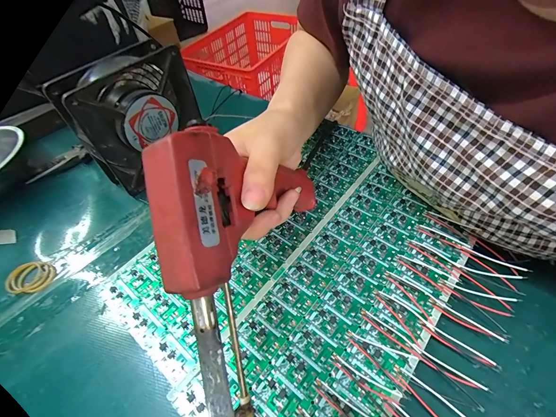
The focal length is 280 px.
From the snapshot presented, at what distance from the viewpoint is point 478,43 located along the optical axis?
160mm

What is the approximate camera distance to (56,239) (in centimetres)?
27.7

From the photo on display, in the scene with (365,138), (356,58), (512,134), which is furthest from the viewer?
(365,138)

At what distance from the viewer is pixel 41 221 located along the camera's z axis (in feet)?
0.97

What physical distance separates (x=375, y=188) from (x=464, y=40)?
144 millimetres

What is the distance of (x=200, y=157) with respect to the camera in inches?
5.91

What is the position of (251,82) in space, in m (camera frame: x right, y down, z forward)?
(-0.115, -0.559, 1.250)

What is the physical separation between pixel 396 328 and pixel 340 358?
0.152 feet

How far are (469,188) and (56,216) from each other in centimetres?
38.0

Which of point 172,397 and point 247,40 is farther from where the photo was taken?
point 247,40

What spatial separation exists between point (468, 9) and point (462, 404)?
0.783ft

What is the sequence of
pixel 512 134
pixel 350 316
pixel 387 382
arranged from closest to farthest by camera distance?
pixel 512 134, pixel 387 382, pixel 350 316

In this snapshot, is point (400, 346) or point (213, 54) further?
point (213, 54)

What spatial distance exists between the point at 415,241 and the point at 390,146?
0.09 meters

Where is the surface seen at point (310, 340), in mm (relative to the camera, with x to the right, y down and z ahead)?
(23, 93, 199)

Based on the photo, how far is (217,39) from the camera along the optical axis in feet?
5.38

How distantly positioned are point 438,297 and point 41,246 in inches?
13.96

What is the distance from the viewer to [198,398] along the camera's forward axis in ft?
0.60

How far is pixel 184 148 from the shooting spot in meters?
0.14

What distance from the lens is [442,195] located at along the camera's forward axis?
0.21 meters

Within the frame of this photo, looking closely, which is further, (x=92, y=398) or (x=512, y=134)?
(x=92, y=398)

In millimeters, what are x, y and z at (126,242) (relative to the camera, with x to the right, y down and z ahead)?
(-147, 33, 274)

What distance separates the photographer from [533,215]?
16.1cm
